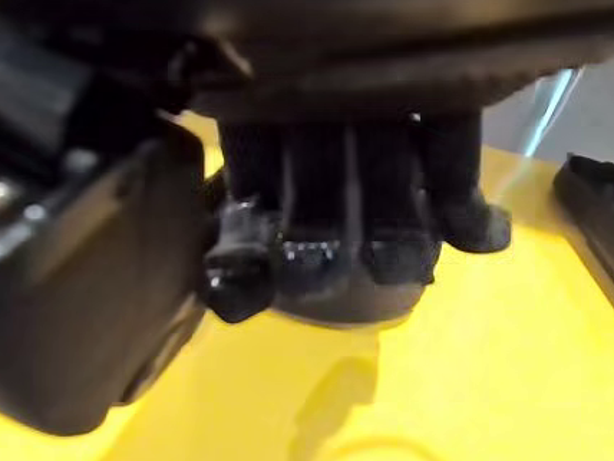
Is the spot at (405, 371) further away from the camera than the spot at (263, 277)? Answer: Yes
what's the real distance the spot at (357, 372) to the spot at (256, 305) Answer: Looks like 134mm.
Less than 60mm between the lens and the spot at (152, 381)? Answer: No
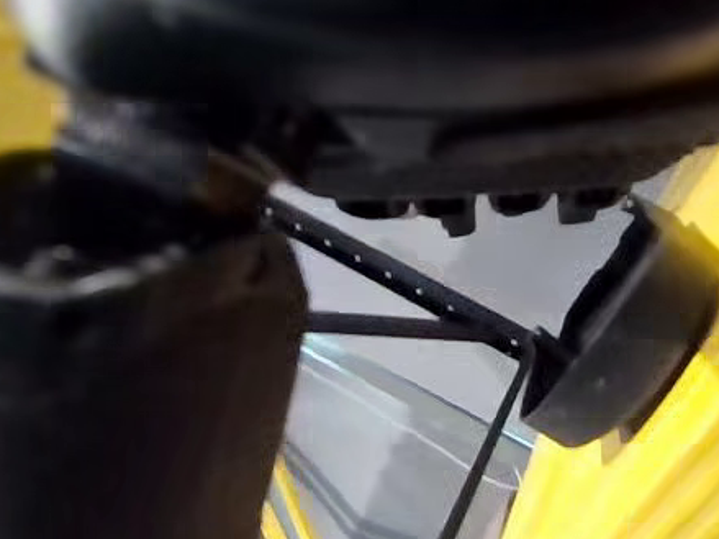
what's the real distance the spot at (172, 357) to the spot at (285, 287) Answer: Looks like 18mm.
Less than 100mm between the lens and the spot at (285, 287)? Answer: Yes
